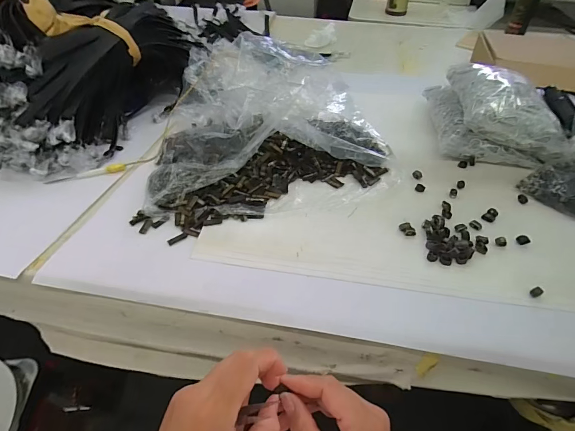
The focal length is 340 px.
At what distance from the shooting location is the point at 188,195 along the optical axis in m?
0.57

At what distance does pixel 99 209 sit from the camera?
57.4cm

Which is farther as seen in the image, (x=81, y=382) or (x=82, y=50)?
(x=81, y=382)

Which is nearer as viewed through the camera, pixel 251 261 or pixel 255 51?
pixel 251 261

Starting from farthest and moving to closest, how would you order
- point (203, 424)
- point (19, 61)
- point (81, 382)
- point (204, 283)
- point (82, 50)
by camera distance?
point (81, 382)
point (82, 50)
point (19, 61)
point (204, 283)
point (203, 424)

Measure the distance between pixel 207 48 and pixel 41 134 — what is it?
1.432 ft

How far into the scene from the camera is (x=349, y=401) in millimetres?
291

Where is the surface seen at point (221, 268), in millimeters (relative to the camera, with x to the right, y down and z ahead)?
(-91, 74, 484)

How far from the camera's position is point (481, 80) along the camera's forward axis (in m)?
0.63

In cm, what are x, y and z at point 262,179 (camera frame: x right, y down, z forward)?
(-4.3, -6.3, 60.0)

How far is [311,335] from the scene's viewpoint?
0.43 meters

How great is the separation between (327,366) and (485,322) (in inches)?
8.24

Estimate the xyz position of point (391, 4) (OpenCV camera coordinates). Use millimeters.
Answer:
(413, -835, 1312)

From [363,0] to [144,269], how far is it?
1.63 m

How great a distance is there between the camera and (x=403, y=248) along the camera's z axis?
502 millimetres

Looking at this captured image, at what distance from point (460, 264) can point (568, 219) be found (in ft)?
0.81

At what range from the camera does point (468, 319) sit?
0.43 meters

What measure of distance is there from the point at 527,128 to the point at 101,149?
79.7 cm

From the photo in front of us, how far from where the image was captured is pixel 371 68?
3.219ft

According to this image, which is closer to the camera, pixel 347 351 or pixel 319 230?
pixel 347 351

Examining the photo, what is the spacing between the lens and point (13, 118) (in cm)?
59.8

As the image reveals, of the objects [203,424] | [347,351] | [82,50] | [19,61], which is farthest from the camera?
[82,50]

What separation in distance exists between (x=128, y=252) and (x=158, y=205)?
0.09m
